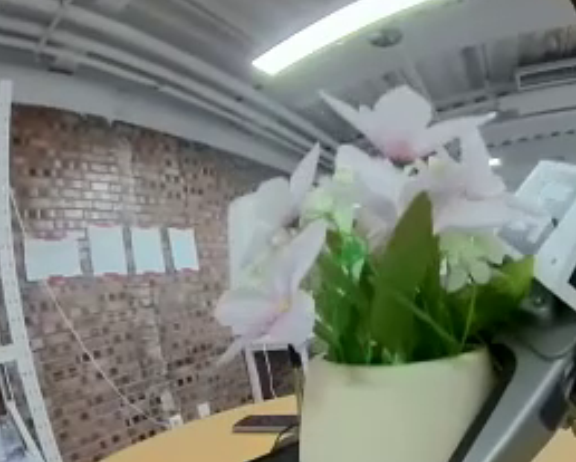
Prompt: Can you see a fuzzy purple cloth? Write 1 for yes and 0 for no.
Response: 0

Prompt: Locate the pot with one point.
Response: column 389, row 434

